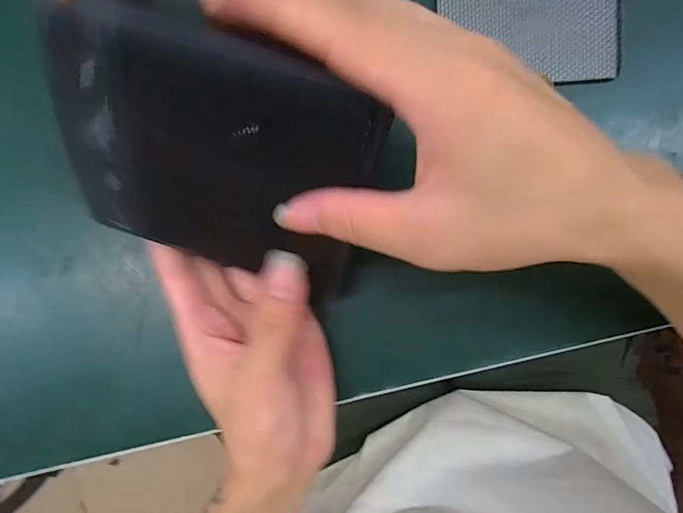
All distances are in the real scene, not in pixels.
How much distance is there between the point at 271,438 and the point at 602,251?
169mm

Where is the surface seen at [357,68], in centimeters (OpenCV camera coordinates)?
(0.5, -5.7, 14.2)

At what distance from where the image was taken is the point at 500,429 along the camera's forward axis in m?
0.404

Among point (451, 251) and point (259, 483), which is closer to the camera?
point (451, 251)

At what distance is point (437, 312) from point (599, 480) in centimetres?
17.2

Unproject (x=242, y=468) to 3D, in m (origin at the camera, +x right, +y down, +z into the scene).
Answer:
(-0.053, 0.113, 0.236)

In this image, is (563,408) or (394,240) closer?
(394,240)

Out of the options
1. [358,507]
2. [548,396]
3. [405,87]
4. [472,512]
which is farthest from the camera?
[548,396]

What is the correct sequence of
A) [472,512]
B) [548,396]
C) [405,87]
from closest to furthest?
[405,87] < [472,512] < [548,396]

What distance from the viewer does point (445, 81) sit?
0.456ft

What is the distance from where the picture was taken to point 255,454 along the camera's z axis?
0.752 ft

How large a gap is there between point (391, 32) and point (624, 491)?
1.116ft

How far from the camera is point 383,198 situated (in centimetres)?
17.4

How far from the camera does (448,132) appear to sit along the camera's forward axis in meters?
0.144

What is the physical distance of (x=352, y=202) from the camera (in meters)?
0.177

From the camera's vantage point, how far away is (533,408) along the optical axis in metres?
0.435

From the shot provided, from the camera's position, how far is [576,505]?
12.77 inches

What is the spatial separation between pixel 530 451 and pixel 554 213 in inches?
11.69

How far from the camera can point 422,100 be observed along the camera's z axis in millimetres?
142

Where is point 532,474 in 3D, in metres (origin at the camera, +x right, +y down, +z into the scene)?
(0.154, 0.177, 0.362)

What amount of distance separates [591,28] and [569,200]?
0.192 m

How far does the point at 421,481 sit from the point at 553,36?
359mm

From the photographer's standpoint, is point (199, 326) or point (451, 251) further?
point (199, 326)
